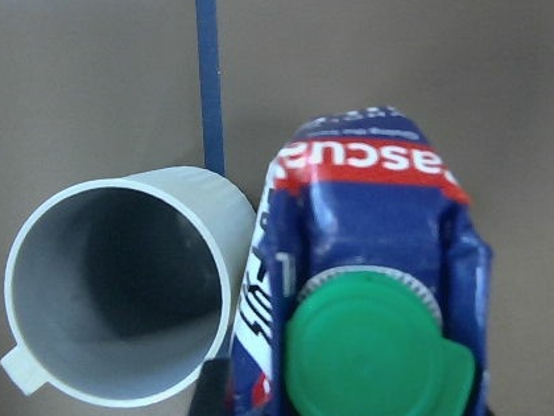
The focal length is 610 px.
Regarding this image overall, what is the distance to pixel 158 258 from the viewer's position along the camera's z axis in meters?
0.313

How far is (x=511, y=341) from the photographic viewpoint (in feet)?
0.984

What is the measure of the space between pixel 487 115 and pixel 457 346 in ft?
0.644

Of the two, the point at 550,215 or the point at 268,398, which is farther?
the point at 550,215

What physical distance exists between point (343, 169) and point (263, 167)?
0.173m

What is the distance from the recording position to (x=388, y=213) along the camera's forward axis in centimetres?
12.3

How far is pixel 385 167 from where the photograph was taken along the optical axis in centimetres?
13.0

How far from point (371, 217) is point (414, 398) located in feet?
0.113

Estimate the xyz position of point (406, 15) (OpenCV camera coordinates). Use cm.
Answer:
(6.1, -9.0, 28.2)

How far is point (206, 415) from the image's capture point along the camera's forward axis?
13.0 centimetres

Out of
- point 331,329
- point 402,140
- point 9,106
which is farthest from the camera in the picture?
point 9,106

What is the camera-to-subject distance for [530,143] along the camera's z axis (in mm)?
285

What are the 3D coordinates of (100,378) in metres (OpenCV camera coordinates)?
(-0.066, 0.063, 0.234)

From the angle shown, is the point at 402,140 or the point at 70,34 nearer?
the point at 402,140

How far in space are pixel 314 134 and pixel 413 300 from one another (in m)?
0.048

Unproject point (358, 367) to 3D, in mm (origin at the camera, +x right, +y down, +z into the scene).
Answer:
(15, 29, 112)

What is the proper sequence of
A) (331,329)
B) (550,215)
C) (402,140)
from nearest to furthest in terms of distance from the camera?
(331,329), (402,140), (550,215)

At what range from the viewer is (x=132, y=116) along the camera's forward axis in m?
0.305

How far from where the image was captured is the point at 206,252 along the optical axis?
0.309m

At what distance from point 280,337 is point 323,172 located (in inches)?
1.39

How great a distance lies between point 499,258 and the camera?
11.59 inches

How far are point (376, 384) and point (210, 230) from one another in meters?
0.114
